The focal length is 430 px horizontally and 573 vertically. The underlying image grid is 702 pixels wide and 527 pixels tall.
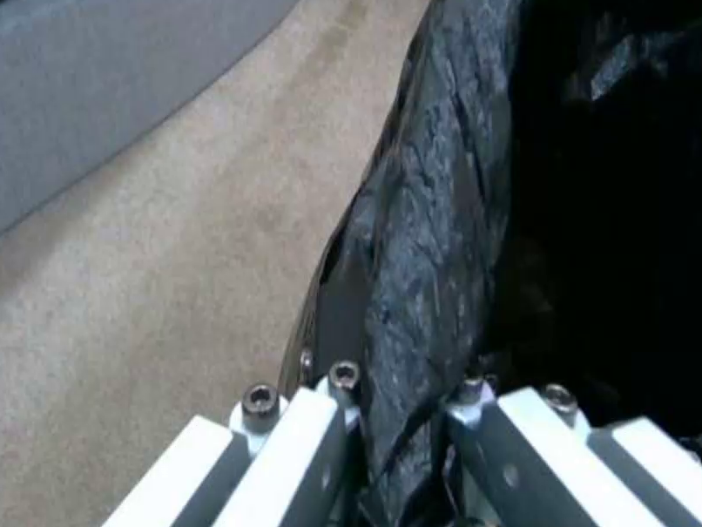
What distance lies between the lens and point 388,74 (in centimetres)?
77.3

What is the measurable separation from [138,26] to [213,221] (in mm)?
198

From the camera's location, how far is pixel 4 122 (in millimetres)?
426

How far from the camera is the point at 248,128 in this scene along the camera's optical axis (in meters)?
0.643

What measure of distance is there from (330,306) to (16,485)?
0.422 meters

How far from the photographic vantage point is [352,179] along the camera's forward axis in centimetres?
63.5

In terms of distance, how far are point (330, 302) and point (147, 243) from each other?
474mm

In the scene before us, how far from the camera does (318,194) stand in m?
0.608

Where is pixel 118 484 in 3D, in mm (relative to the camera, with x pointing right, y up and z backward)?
(-219, -157, -391)

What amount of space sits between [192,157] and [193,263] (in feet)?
0.462

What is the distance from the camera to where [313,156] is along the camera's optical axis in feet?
2.103

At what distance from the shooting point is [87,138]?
0.518 metres

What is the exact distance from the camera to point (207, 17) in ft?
1.987

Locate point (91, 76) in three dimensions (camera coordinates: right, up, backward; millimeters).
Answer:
(-303, 164, -488)

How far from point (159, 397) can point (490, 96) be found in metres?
0.423

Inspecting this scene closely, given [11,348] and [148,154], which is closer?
[11,348]

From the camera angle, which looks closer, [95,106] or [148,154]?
[95,106]

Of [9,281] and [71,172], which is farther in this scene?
[71,172]

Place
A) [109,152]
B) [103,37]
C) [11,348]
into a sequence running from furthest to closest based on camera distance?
[109,152] > [103,37] > [11,348]

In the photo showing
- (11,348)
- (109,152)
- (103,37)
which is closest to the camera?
(11,348)

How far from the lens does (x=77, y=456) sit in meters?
0.394

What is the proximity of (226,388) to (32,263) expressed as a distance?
25.4 cm

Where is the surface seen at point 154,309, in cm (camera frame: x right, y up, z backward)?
(-22.5, -4.0, -47.9)
